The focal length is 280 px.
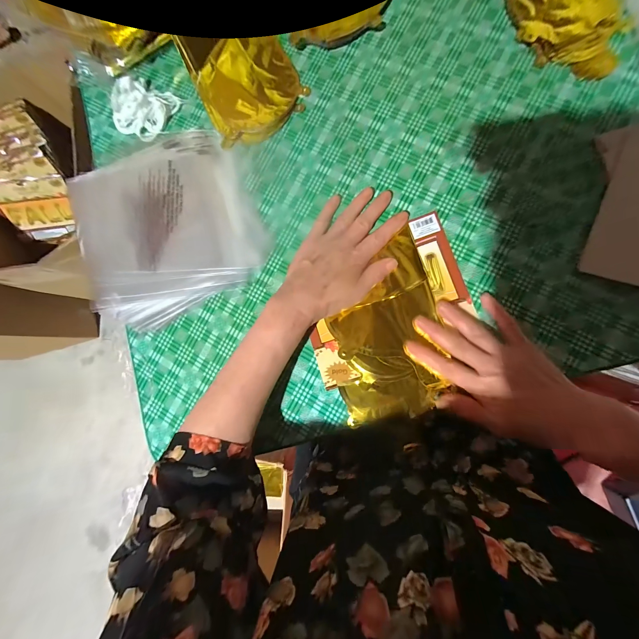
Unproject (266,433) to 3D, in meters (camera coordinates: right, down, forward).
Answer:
(-0.064, 0.138, 0.339)

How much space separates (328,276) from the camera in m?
0.316

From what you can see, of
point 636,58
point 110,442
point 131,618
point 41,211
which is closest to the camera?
point 131,618

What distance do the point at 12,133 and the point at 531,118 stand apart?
1148 millimetres

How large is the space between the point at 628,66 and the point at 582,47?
55mm

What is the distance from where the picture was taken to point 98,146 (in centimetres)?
40.9

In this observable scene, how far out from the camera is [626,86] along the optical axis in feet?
1.051

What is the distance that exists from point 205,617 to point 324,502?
137mm

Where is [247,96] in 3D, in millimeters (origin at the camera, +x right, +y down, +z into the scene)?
(-99, -308, 387)

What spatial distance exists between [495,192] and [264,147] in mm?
299

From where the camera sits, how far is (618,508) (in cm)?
45.9

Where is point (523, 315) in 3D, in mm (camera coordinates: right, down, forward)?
(230, -4, 316)

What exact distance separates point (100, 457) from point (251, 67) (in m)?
1.445

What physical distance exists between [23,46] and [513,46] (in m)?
1.003

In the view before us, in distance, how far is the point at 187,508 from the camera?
0.792 ft

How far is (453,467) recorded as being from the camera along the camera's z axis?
1.025ft

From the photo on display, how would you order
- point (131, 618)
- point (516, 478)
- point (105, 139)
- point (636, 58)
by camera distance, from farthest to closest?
point (105, 139)
point (636, 58)
point (516, 478)
point (131, 618)

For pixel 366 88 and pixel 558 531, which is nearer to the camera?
pixel 558 531

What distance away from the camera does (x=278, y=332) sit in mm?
292

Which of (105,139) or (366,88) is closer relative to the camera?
(366,88)

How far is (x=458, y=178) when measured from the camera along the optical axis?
34.0 centimetres

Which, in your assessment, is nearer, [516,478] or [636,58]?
[516,478]

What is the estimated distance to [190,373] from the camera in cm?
36.5
